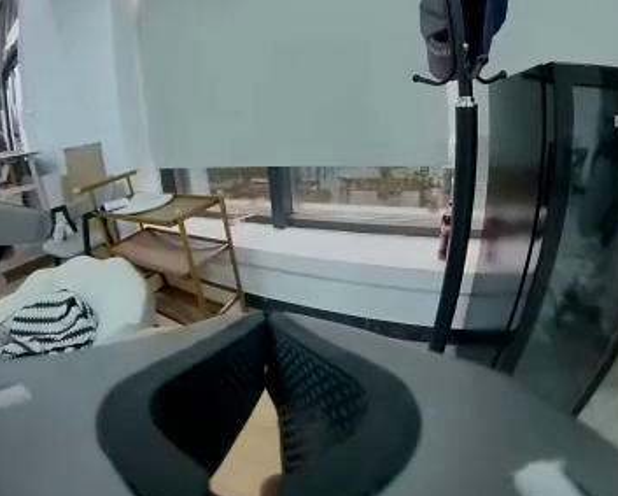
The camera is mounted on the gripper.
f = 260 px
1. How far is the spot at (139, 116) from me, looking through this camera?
124.0 cm.
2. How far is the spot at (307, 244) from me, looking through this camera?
120.2 cm.
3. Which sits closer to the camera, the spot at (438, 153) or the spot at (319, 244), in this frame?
The spot at (438, 153).
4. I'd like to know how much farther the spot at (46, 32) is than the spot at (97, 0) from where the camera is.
23.6 cm.
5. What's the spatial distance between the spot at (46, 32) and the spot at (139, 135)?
154.2 cm.
